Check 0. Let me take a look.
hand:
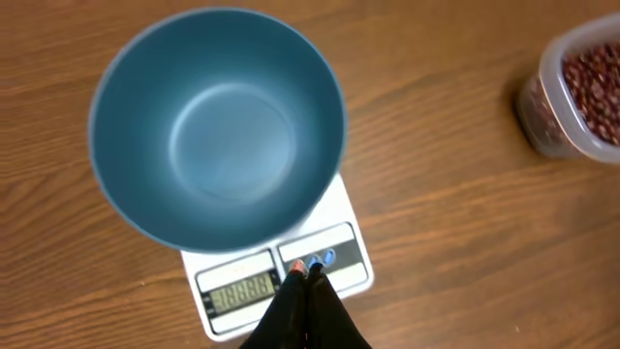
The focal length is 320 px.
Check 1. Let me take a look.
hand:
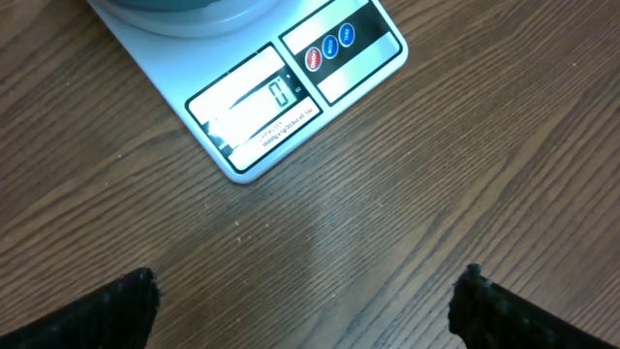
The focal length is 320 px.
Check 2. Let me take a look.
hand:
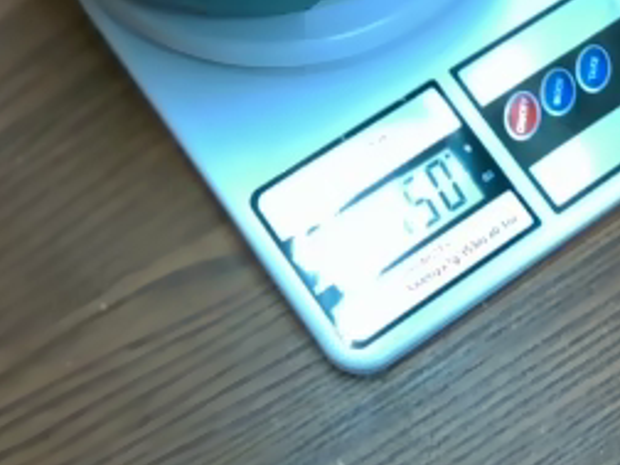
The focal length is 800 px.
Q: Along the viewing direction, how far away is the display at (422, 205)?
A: 237 millimetres
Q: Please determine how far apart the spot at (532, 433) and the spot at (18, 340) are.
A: 157 millimetres
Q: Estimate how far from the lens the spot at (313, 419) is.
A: 235 millimetres
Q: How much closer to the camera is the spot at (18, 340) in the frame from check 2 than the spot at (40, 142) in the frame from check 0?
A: 45 millimetres
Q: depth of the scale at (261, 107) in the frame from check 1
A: 198 millimetres
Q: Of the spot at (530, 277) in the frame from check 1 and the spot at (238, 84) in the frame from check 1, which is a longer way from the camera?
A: the spot at (530, 277) in the frame from check 1
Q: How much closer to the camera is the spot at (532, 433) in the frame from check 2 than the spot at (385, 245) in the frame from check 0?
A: 72 millimetres
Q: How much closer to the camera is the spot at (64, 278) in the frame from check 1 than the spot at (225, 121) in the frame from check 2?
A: 60 millimetres
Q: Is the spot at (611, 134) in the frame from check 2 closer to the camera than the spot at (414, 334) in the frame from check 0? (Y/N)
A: Y
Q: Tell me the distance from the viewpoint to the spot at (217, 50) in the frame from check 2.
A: 250 millimetres
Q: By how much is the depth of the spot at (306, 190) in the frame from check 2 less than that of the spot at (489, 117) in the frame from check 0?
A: 81 millimetres
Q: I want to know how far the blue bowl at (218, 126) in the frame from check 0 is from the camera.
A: 267 millimetres
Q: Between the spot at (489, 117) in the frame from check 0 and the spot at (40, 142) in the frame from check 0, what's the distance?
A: 447 millimetres
